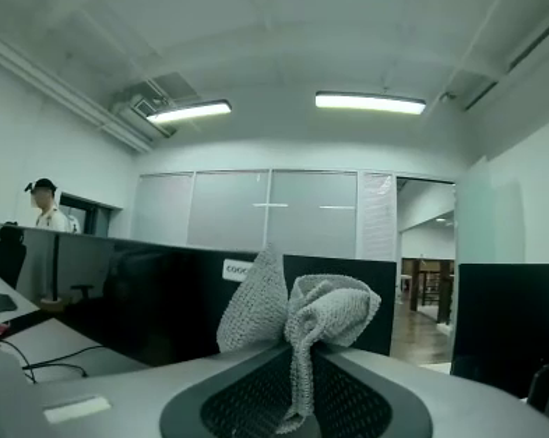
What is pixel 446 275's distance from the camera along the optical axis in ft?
7.706

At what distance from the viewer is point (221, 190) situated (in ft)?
9.785

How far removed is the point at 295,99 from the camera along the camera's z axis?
9.811ft

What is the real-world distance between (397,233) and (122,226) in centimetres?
425.0

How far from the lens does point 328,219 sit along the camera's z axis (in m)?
2.570

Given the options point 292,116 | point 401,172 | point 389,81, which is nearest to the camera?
point 389,81

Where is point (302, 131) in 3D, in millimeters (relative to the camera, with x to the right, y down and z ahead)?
(373, -1241, 2874)

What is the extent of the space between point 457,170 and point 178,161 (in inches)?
164.74

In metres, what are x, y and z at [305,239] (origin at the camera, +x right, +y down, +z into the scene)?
(0.381, 0.251, 2.591)

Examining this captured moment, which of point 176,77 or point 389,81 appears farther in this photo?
point 176,77

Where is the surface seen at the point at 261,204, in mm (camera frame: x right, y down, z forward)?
(-168, -196, 2802)

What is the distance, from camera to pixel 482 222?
5.365 feet

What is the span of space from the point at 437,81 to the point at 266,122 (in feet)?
8.219

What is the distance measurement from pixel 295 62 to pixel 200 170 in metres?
2.007

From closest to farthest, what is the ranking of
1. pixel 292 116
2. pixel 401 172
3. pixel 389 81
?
1. pixel 389 81
2. pixel 401 172
3. pixel 292 116

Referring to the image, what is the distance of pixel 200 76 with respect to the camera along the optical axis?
2798mm

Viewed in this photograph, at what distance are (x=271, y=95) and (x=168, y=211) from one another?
7.787 ft

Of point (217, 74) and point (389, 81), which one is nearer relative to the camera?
point (389, 81)

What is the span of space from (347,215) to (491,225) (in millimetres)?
1660

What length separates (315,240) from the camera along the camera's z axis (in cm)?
256.0

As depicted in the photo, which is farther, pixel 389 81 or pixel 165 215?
pixel 165 215

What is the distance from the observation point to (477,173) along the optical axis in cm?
173.9

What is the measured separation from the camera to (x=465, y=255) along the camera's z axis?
1.890m
